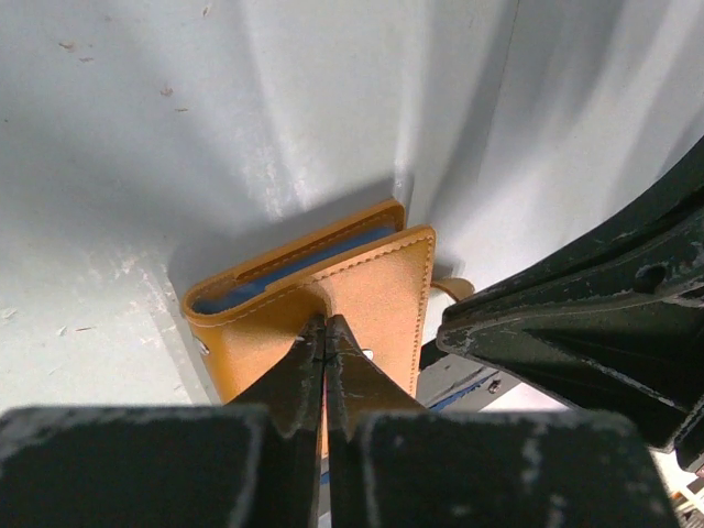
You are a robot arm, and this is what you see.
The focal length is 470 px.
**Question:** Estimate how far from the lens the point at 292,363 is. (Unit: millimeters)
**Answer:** 100 millimeters

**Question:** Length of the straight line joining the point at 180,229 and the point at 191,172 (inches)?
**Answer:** 0.6 inches

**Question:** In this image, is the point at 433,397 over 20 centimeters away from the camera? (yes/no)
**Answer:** yes

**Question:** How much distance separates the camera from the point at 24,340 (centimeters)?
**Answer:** 10.8 centimeters

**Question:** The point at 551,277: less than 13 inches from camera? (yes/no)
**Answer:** yes

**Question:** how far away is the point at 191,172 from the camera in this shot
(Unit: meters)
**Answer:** 0.105 meters

